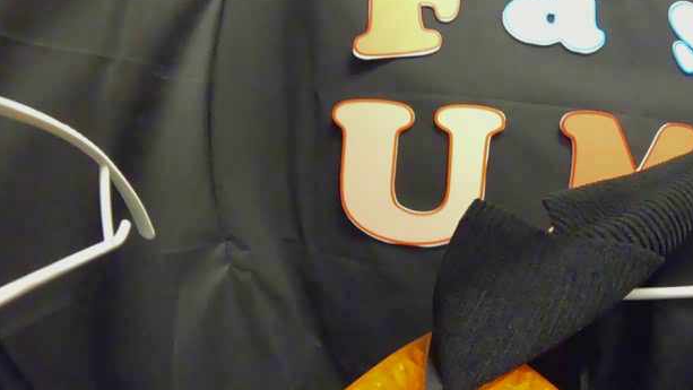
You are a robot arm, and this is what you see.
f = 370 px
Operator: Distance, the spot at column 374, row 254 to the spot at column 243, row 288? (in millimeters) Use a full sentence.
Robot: The distance of the spot at column 374, row 254 from the spot at column 243, row 288 is about 314 mm.
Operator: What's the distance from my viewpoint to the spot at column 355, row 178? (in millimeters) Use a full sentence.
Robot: Relative to the camera, the spot at column 355, row 178 sits at a depth of 725 mm.
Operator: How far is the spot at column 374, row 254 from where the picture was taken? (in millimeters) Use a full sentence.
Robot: In this image, the depth of the spot at column 374, row 254 is roughly 740 mm.
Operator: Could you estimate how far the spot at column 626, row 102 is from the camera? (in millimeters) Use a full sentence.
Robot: The range from the camera to the spot at column 626, row 102 is 544 mm.
